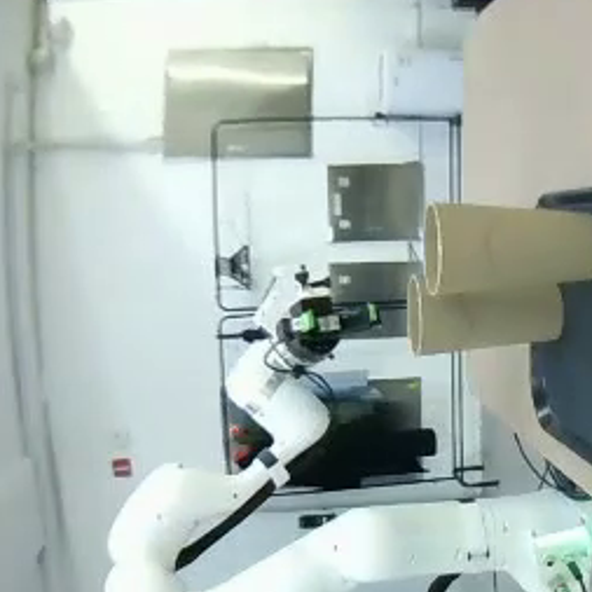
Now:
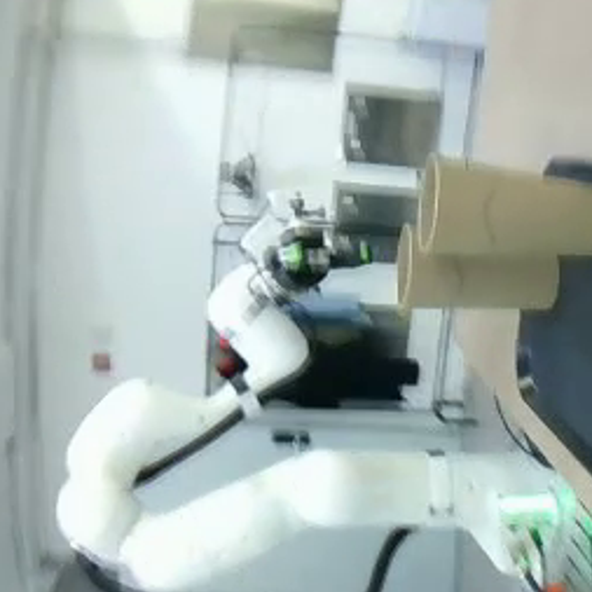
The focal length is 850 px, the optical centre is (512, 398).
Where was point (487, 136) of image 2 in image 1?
[474, 186]
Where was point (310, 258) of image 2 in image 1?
[321, 326]
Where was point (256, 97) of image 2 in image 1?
[241, 187]
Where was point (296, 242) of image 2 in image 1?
[306, 311]
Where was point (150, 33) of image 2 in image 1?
[130, 138]
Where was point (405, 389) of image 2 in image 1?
[424, 460]
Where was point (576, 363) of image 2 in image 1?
[591, 385]
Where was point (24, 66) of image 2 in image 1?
[10, 182]
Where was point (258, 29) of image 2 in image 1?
[236, 123]
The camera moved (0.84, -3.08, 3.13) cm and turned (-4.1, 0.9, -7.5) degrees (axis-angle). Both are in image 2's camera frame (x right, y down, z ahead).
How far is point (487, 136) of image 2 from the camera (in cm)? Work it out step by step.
In image 1: (474, 186)
Lens distortion: too large to triangulate
Depth by eye: about 118.6 cm
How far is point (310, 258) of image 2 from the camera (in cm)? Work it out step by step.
In image 1: (321, 326)
Lens distortion: too large to triangulate
Depth by eye: about 113.7 cm
